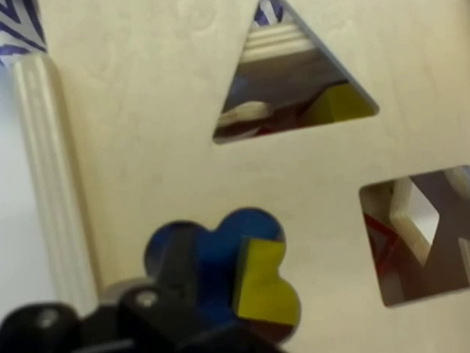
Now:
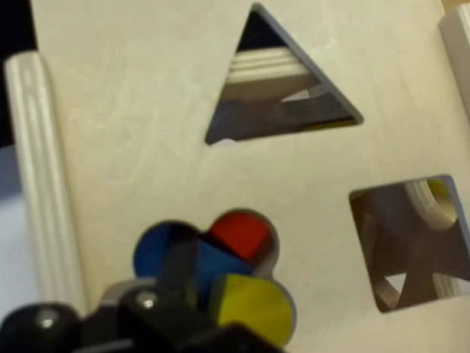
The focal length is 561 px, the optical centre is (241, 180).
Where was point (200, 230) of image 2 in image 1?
moved
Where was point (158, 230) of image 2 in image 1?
moved
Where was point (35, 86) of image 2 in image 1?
moved
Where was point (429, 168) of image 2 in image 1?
moved
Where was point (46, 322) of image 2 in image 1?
on the gripper
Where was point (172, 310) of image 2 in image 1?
on the gripper
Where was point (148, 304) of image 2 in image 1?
on the gripper
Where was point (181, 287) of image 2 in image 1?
on the gripper
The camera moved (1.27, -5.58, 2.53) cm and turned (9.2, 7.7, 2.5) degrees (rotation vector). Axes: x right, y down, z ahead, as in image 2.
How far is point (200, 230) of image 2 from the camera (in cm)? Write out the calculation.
Match in image 1: it moved, so can't triangulate
Estimated depth ≈ 14.8 cm
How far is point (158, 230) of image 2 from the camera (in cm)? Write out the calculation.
Match in image 1: it moved, so can't triangulate
Estimated depth ≈ 14.6 cm
